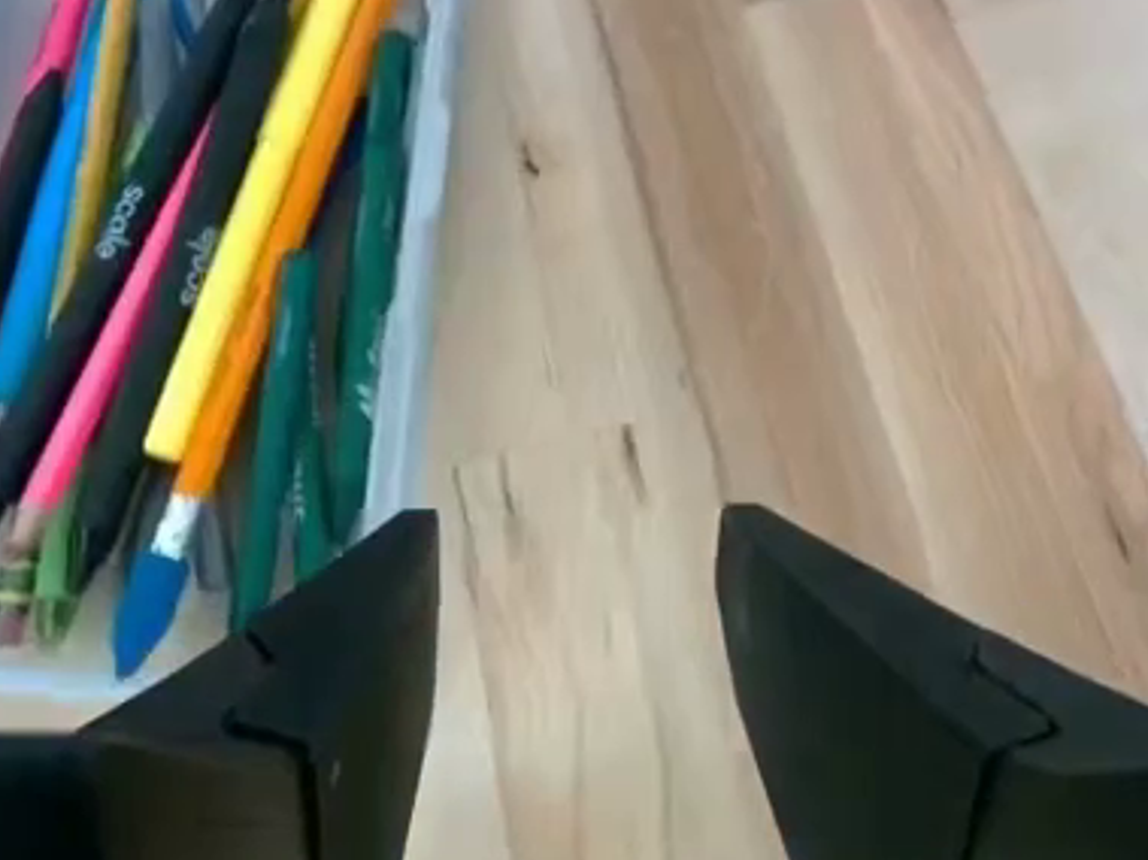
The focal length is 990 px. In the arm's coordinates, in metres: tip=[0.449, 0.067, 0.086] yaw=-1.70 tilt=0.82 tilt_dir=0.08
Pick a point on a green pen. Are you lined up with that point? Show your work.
Green pen: pixel (383, 158)
Spot straight below the gripper: (654, 679)
Gap right in the image ≈ -0.047 m
Gap up in the image ≈ 0.107 m
Image right, in the arm's axes = (cos(yaw), sin(yaw)) = (cos(-1.70), sin(-1.70)) = (-0.129, -0.992)
Image up, in the arm's axes = (-sin(yaw), cos(yaw)) = (0.992, -0.129)
Move = gap right · image right + gap up · image up = -0.047 · (-0.129, -0.992) + 0.107 · (0.992, -0.129) = (0.112, 0.033) m
Target = tip + move = (0.449, 0.067) + (0.112, 0.033) = (0.561, 0.100) m
Distance to move = √(0.112² + 0.033²) = 0.117 m
Lined up (within 0.02 m)? 0.117 ≥ 0.02, so no
